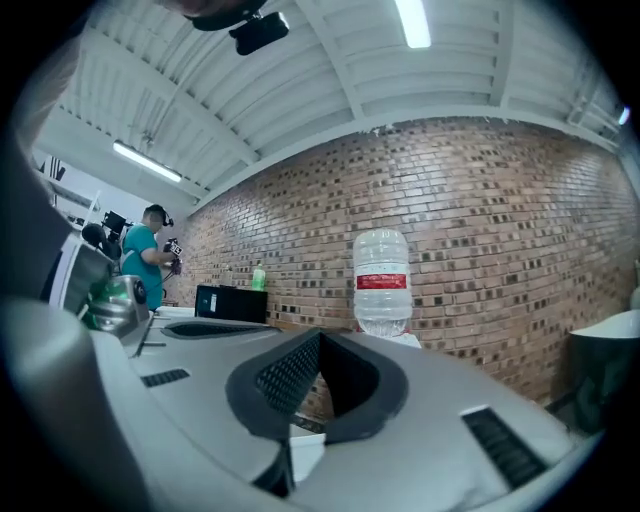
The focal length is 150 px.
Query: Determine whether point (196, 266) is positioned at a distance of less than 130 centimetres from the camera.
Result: nope
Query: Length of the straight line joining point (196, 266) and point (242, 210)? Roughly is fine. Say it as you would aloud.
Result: one hundred eighteen centimetres
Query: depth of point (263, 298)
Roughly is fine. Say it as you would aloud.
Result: one hundred six centimetres
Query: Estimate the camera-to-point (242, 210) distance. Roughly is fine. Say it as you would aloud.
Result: one hundred fifty-seven centimetres
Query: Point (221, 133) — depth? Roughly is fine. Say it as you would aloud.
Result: one hundred twenty-nine centimetres
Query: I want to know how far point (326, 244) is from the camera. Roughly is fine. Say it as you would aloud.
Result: one hundred one centimetres
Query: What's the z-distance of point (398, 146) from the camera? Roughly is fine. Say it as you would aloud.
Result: ninety-five centimetres
